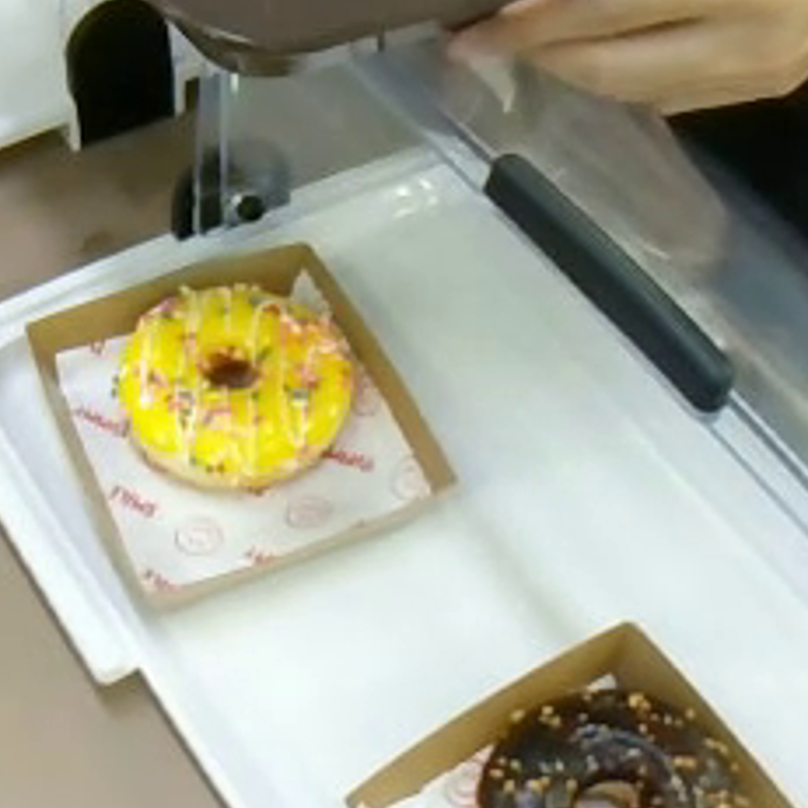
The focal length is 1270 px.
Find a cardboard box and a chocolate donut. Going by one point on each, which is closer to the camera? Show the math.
Cardboard box: pixel (278, 267), depth ~ 53.4 cm
Chocolate donut: pixel (620, 746), depth ~ 42.6 cm
Compare the depths: 42.6 < 53.4
Answer: chocolate donut
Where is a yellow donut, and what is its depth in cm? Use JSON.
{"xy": [239, 383], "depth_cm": 49.9}
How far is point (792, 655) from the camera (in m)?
0.498
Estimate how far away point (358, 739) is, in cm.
44.9
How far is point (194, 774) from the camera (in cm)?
44.1
